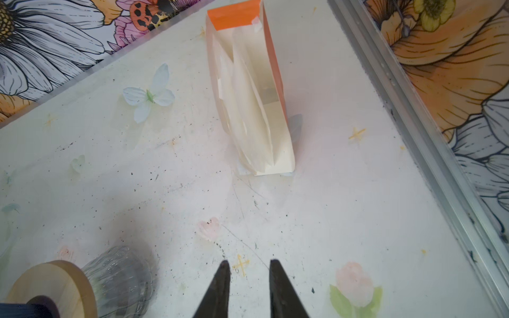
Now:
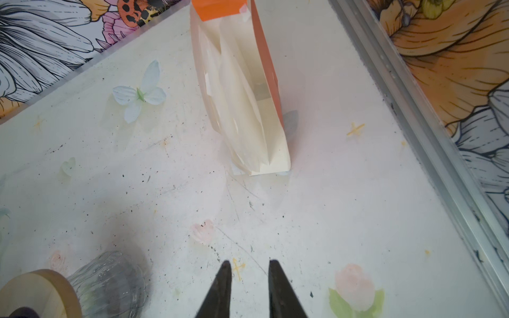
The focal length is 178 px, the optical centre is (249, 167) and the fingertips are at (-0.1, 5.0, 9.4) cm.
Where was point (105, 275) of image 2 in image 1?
[114, 268]
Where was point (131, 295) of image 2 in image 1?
[139, 288]
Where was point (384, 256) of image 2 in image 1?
[382, 254]
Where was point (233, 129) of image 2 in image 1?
[242, 130]
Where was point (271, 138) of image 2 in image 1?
[276, 140]
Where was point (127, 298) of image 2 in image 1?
[134, 292]
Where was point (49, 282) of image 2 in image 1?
[66, 272]
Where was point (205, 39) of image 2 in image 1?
[218, 47]
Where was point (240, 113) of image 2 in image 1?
[249, 116]
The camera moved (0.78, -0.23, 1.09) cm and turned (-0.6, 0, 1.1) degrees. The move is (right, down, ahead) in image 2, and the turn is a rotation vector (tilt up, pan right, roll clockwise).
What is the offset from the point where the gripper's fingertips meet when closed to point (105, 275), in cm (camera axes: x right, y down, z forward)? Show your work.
In image 1: (114, 268)
Lens distortion: small
Without the rotation = (114, 268) rotated by (0.6, 0, -1.1) degrees = (117, 268)
Shift in x = 117 - 105 = 12 px
Pixels from centre = 117 - 249 = -132 px
Depth = (focal length · move right - pixels from centre · move ahead) / shift = (178 · 0.78 - (-132) · 1.09) / 12 = (138.84 - (-143.88)) / 12 = 282.72 / 12 = 23.6 cm
Right of the camera ≈ -19.1 cm
Down from the camera ≈ 13.3 cm
Offset = (right, down, depth) - fingertips = (-19.1, 13.3, 23.6) - (-0.1, 5.0, 9.4) = (-19.0, 8.3, 14.2) cm
Is that point where the fingertips would close? no
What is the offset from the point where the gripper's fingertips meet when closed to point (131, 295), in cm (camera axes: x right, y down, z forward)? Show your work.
In image 1: (139, 288)
Lens distortion: small
Without the rotation = (139, 288) rotated by (0.6, 0, -1.1) degrees = (142, 287)
Shift in x = 142 - 131 = 11 px
Pixels from centre = 142 - 249 = -107 px
Depth = (focal length · move right - pixels from centre · move ahead) / shift = (178 · 0.78 - (-107) · 1.09) / 11 = (138.84 - (-116.63)) / 11 = 255.47 / 11 = 23.2 cm
Right of the camera ≈ -15.3 cm
Down from the camera ≈ 15.5 cm
Offset = (right, down, depth) - fingertips = (-15.3, 15.5, 23.2) - (-0.1, 5.0, 9.4) = (-15.2, 10.5, 13.8) cm
Is that point where the fingertips would close? no
